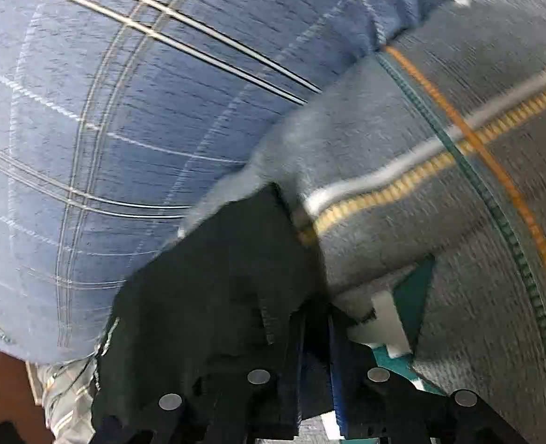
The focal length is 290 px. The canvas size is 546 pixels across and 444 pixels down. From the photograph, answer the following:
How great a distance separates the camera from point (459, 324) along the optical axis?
8.5 cm

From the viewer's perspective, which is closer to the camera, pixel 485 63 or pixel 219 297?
pixel 485 63

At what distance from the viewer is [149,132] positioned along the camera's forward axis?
0.181 metres

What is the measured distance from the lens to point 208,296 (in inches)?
7.09

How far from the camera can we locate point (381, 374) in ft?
0.235

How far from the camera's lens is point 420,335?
3.73 inches

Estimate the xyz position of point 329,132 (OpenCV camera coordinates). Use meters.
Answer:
(0.030, -0.050, 0.153)

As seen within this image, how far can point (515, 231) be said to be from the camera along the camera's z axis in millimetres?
77

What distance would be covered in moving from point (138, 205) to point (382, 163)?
20.4 centimetres

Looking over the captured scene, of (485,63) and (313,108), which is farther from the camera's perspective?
(313,108)

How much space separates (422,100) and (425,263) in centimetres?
8.1

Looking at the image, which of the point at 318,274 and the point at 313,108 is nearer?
the point at 318,274

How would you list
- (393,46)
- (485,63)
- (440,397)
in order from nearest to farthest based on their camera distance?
(440,397) < (485,63) < (393,46)

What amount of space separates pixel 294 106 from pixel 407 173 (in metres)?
0.112

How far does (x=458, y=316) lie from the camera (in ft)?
0.283

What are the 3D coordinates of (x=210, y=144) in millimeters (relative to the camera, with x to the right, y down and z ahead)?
(-47, -58, 206)

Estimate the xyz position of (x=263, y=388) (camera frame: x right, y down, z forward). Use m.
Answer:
(-0.004, 0.046, 0.071)

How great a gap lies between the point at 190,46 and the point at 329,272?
0.478 feet

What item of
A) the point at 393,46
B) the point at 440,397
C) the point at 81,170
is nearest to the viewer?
the point at 440,397

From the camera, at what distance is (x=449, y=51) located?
0.384ft

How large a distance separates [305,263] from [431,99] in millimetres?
103

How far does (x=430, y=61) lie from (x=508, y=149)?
7.4 centimetres

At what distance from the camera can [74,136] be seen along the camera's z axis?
16.8 centimetres
